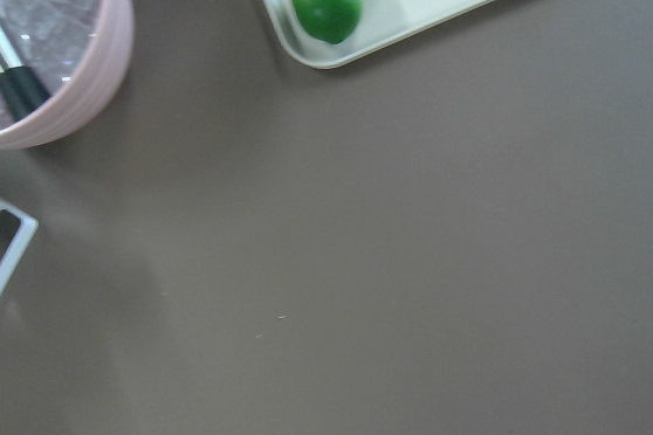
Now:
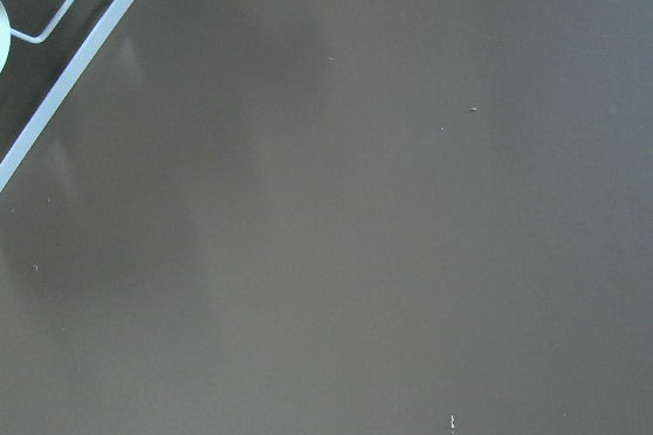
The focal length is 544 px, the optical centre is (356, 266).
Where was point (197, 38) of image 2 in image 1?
[60, 291]
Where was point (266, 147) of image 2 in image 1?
[120, 370]
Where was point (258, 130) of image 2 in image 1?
[113, 356]
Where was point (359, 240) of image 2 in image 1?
out of view
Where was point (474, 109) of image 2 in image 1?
[279, 316]
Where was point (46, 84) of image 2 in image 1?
out of view
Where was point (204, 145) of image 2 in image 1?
[73, 374]
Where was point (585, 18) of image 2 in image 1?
[356, 232]
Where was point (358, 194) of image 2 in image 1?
[197, 398]
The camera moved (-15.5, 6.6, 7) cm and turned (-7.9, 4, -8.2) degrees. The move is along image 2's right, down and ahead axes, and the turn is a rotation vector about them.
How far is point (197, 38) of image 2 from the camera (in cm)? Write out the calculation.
In image 1: (60, 291)
Lens distortion: small
Without the rotation = (60, 291) rotated by (7.9, -4, 8.2) degrees = (11, 168)
Parallax in x = 11 - 197 = -186 px
Pixels from centre = 11 - 356 = -345 px
Depth = (focal length * move right - pixels from centre * move ahead) / parallax = (544 * (-15.5) - (-345) * 7) / (-186) = (-8432 - (-2415)) / (-186) = -6017 / (-186) = 32.3 cm
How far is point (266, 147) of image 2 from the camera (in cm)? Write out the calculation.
In image 1: (120, 370)
Lens distortion: small
Without the rotation = (120, 370) rotated by (7.9, -4, 8.2) degrees = (69, 258)
Parallax in x = 69 - 266 = -197 px
Pixels from centre = 69 - 356 = -287 px
Depth = (focal length * move right - pixels from centre * move ahead) / parallax = (544 * (-15.5) - (-287) * 7) / (-197) = (-8432 - (-2009)) / (-197) = -6423 / (-197) = 32.6 cm
